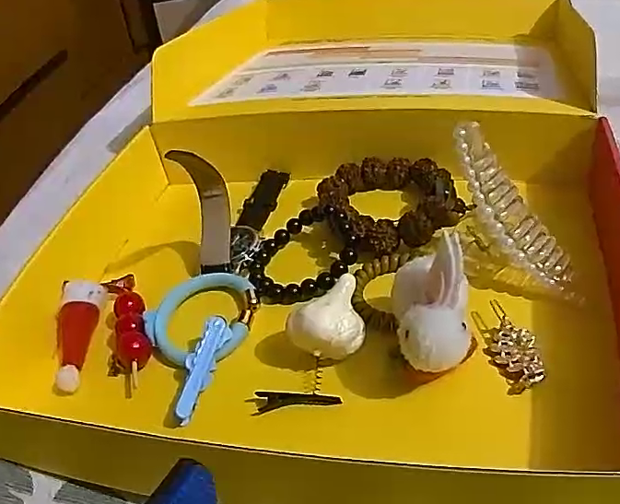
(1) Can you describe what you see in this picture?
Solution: An open yellow box holds an assortment of small accessories, including beaded bracelets, a wristwatch, hair clips and a fluffy white rabbit ornament.
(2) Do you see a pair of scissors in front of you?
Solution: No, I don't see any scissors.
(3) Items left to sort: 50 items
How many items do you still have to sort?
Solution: 50 items left
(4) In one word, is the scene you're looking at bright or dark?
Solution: Bright
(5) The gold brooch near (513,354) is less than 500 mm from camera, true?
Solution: Yes
